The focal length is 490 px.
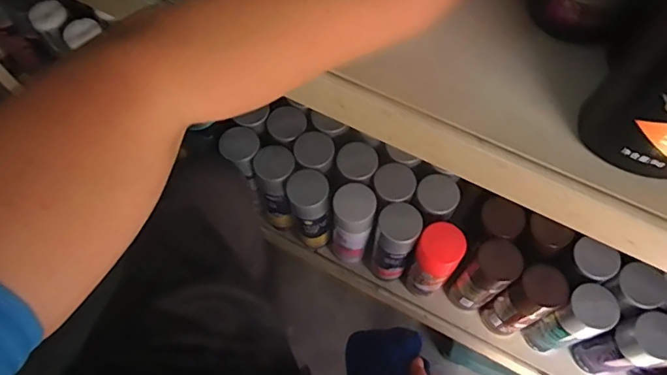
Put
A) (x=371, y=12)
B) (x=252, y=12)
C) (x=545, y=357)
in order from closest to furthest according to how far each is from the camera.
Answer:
(x=252, y=12) < (x=371, y=12) < (x=545, y=357)

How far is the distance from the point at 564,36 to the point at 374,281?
56.8cm

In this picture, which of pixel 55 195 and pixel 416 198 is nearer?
pixel 55 195

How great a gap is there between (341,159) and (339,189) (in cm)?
4.6

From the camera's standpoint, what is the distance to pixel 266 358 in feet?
1.957

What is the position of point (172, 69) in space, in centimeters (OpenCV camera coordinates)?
(-7.8, -5.7, 24.1)

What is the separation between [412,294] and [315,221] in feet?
0.750

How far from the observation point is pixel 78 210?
0.706ft

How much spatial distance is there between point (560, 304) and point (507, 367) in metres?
0.260

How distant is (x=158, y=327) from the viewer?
51.9cm

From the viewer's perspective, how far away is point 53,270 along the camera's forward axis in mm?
213

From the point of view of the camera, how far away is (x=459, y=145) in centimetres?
37.9

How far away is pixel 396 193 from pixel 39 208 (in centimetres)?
56.7

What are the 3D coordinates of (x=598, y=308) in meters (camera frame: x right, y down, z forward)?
(0.348, 0.159, 0.651)

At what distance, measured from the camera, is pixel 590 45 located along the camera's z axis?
0.395m

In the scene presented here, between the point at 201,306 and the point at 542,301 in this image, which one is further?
the point at 542,301

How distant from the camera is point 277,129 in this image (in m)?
0.786

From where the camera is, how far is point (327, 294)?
1187 millimetres

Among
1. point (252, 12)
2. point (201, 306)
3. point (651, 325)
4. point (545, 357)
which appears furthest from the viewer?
point (545, 357)

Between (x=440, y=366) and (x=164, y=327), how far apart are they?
63.0 centimetres

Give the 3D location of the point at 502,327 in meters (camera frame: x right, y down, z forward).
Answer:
(0.268, 0.222, 0.784)

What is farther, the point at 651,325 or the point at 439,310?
the point at 439,310

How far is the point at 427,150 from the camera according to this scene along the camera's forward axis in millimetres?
400
